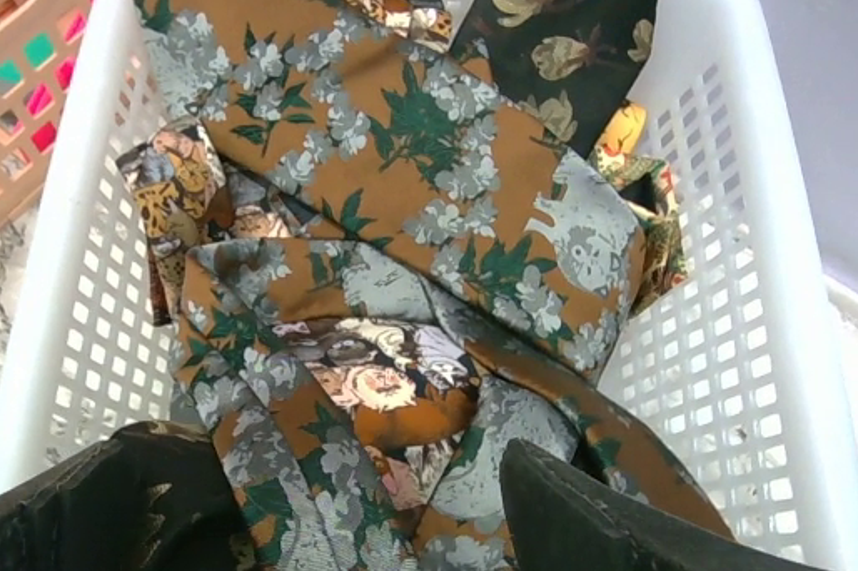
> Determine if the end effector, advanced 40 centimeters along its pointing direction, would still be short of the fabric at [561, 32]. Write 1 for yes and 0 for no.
0
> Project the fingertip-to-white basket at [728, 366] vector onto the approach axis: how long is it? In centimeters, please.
6.9 centimeters
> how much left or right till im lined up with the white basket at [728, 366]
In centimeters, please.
right 14.5 centimeters
